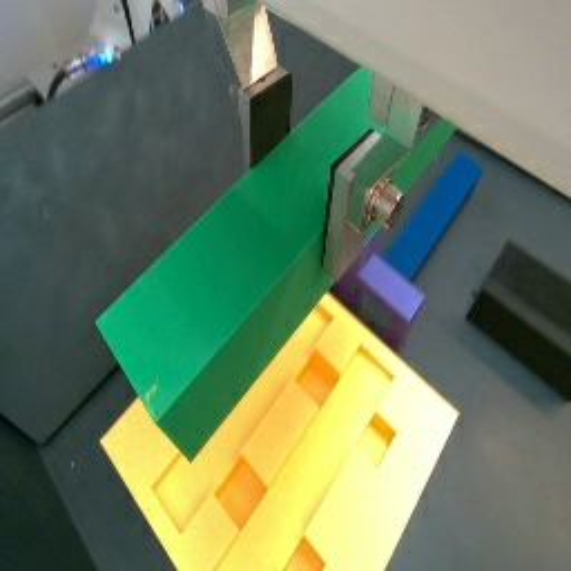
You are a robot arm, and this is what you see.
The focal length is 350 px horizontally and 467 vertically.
Give me the depth of point x=97, y=364.
A: 0.38 m
B: 0.19 m
Answer: A
Give me the depth of point x=433, y=317.
A: 0.42 m
B: 1.28 m
C: 2.25 m
D: 0.73 m
Answer: A
Give me the depth of point x=456, y=547.
A: 0.57 m
B: 0.32 m
C: 0.17 m
D: 1.04 m
Answer: B
Give me the depth of point x=275, y=72.
A: 0.19 m
B: 0.13 m
Answer: B
Give me the depth of point x=226, y=206.
A: 0.13 m
B: 0.21 m
Answer: A
